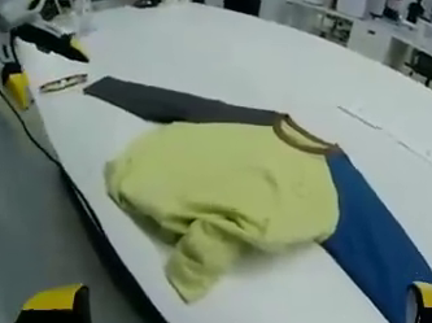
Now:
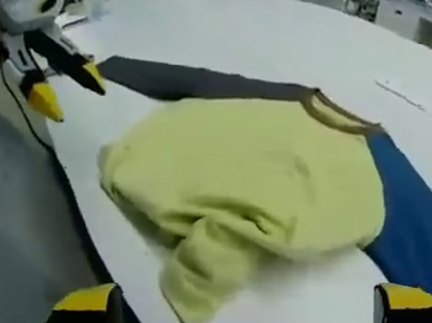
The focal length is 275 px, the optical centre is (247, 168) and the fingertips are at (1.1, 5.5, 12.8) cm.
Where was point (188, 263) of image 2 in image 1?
[189, 254]
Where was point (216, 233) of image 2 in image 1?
[210, 231]
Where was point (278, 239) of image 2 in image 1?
[254, 235]
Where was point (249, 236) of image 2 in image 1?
[235, 233]
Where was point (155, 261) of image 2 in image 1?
[159, 253]
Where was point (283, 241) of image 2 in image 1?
[259, 237]
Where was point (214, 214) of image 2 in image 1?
[206, 217]
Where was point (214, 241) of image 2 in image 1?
[208, 238]
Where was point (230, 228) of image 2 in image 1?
[220, 228]
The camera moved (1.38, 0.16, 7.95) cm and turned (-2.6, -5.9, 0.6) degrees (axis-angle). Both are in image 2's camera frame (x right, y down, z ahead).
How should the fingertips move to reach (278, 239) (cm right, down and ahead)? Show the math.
Match in image 1: (254, 235)
Lens distortion: small
Without the rotation = (254, 235) rotated by (2.6, 5.9, -0.6) degrees = (283, 222)
Shift in y = 222 − 239 = -17 px
Pixels from centre = 222 − 168 = 54 px
Depth = (focal length × move down − pixels from centre × move ahead) / shift = (275 × 0.16 − 54 × 7.95) / (-17) = (44 − 429.3) / (-17) = -385.3 / (-17) = 22.7 cm
Right of the camera ≈ 2.6 cm
Down from the camera ≈ 6.0 cm
Offset = (right, down, depth) − fingertips = (2.6, 6.0, 22.7) − (1.1, 5.5, 12.8) = (1.5, 0.5, 9.9) cm
Would closing now pinch that exact spot? no
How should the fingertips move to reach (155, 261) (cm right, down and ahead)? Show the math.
Match in image 1: (159, 253)
Lens distortion: noticeable, but triangulation still works here
Without the rotation = (159, 253) rotated by (2.6, 5.9, -0.6) degrees = (191, 238)
Shift in x = 191 − 155 = 36 px
Pixels from centre = 191 − 247 = -56 px
Depth = (focal length × move right − pixels from centre × move ahead) / shift = (275 × 1.38 − (-56) × 7.95) / 36 = (379.5 − (-445.2)) / 36 = 824.7 / 36 = 22.9 cm
Right of the camera ≈ -8.4 cm
Down from the camera ≈ 8.4 cm
Offset = (right, down, depth) − fingertips = (-8.4, 8.4, 22.9) − (1.1, 5.5, 12.8) = (-9.5, 2.9, 10.1) cm
Would closing now pinch that exact spot? no
